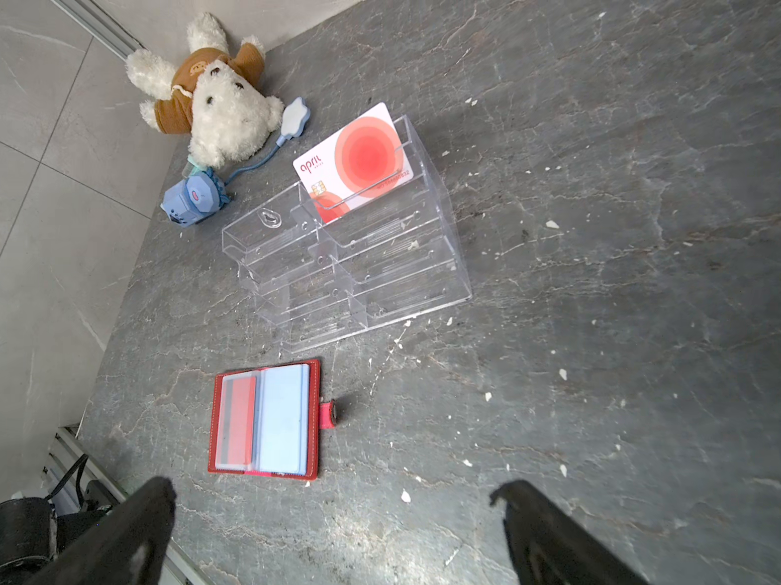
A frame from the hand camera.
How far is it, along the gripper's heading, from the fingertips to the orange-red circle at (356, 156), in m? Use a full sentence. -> Along the gripper's pointing direction, the orange-red circle at (356, 156) lies ahead of the fingertips by 0.224 m.
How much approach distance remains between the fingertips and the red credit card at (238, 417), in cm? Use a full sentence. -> Only counting the approach direction, the red credit card at (238, 417) is forward of the fingertip plane by 22.0 cm.
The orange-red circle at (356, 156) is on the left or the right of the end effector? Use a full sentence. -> Relative to my fingers, the orange-red circle at (356, 156) is on my right.
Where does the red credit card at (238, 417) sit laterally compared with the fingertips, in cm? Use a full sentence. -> Lining my fingers up with the red credit card at (238, 417) takes a sideways move of 11.0 cm to the left.
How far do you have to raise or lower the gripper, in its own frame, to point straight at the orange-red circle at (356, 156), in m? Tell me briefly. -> Go 0.063 m up.
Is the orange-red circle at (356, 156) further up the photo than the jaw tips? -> Yes.
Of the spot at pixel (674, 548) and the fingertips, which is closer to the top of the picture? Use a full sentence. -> The fingertips are nearer the top of the picture than the spot at pixel (674, 548).
